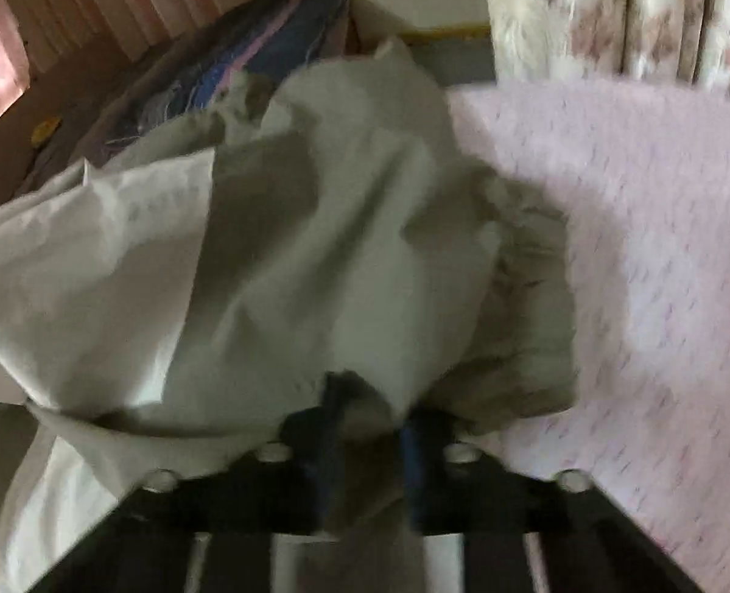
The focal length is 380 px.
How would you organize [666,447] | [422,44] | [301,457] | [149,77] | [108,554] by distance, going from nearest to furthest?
1. [108,554]
2. [301,457]
3. [666,447]
4. [149,77]
5. [422,44]

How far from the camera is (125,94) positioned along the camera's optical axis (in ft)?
4.867

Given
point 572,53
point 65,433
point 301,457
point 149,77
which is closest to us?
point 301,457

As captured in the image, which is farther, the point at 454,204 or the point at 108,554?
the point at 454,204

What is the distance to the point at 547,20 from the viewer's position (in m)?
0.231

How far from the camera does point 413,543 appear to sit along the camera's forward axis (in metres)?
0.113

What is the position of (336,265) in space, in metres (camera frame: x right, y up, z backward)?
(-0.009, 0.010, -0.120)

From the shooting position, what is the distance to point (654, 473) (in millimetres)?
100

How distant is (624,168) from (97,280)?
0.902 ft

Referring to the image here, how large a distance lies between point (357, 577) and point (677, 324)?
0.171 m

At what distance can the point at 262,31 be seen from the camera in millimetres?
1278

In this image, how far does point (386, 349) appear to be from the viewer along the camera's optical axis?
10.2cm

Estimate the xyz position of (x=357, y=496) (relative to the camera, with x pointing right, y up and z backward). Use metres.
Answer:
(-0.003, -0.068, -0.115)

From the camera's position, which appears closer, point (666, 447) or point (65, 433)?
point (666, 447)

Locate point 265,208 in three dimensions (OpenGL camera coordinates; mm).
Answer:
(-36, 31, -128)

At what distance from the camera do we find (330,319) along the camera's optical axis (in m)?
0.121

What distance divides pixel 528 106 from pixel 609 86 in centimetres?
8.8

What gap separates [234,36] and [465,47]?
4.253 feet

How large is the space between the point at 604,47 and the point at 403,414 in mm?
352

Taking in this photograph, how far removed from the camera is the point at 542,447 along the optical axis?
0.122m

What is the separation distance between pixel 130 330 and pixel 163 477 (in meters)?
0.083

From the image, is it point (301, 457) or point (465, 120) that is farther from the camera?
point (465, 120)

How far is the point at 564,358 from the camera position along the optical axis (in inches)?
4.46
